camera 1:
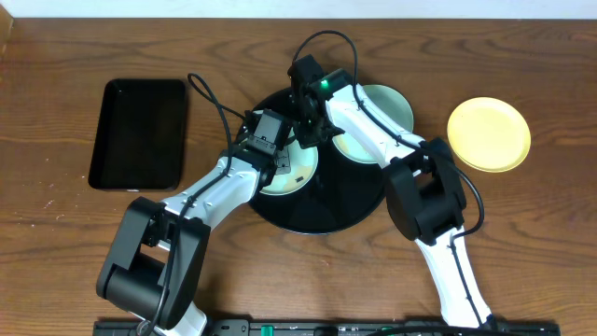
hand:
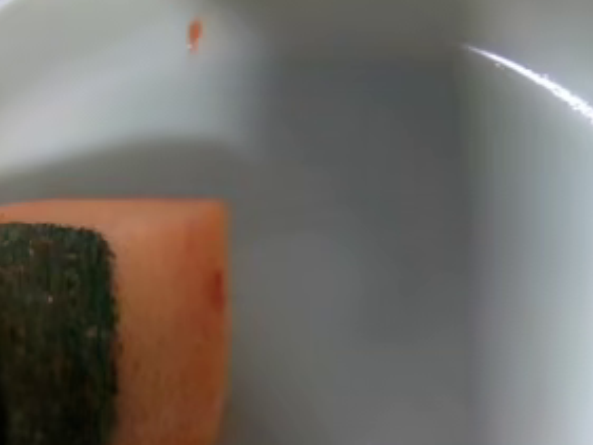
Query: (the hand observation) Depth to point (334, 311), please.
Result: 0.123m
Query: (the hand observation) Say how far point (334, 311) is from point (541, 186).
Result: 0.043m
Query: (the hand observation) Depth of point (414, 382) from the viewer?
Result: 0.124m
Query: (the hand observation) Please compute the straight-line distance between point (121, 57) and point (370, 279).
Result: 0.058m
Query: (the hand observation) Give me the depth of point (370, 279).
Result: 0.125m
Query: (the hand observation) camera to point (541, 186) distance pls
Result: 0.130m
